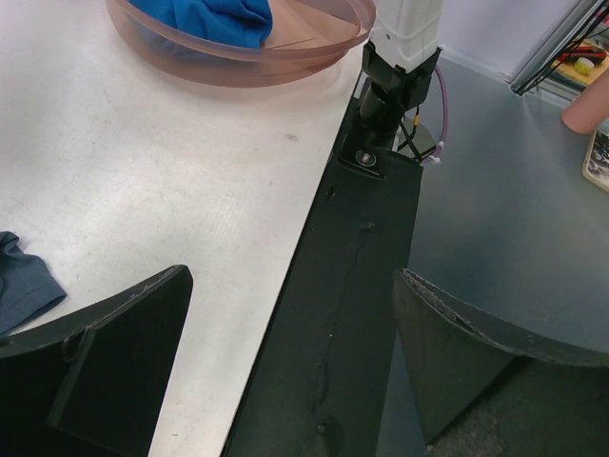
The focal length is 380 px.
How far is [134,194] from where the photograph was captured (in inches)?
16.56

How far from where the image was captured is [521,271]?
50.1 cm

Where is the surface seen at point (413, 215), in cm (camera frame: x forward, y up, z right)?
(50.0, 2.3, 14.8)

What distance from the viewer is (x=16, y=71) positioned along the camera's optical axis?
46.5cm

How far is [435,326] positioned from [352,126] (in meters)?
0.48

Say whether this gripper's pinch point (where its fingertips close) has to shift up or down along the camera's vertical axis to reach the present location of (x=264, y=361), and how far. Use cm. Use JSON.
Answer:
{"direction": "down", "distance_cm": 10.9}

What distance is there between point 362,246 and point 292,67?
0.24 meters

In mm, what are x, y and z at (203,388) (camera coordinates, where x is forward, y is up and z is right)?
(342, -143, -91)

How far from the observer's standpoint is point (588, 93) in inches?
26.01

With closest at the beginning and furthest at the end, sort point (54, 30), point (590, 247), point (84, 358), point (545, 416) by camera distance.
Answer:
point (545, 416) < point (84, 358) < point (54, 30) < point (590, 247)

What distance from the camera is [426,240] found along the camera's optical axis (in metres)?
0.49

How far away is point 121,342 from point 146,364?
1.8cm

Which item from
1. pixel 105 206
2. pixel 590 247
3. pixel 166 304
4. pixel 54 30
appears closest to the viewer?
pixel 166 304

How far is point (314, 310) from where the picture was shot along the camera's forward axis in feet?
1.32

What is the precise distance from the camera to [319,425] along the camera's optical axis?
13.76 inches

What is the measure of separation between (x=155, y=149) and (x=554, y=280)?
0.55 metres

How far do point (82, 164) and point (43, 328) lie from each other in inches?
15.80

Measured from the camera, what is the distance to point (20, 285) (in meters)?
0.33

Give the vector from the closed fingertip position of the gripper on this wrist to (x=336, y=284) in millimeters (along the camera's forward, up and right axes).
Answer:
(275, -41, 43)

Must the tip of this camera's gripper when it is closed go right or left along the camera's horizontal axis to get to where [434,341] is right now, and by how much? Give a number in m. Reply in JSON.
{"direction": "right", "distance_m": 0.041}

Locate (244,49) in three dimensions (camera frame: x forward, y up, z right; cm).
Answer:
(41.6, 20.4, -6.5)

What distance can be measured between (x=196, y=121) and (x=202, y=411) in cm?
35.0

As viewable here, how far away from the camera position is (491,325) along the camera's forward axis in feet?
0.28

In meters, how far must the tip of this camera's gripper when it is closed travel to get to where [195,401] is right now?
0.25

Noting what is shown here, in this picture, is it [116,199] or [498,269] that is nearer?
[116,199]

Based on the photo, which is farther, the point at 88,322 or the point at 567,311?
the point at 567,311
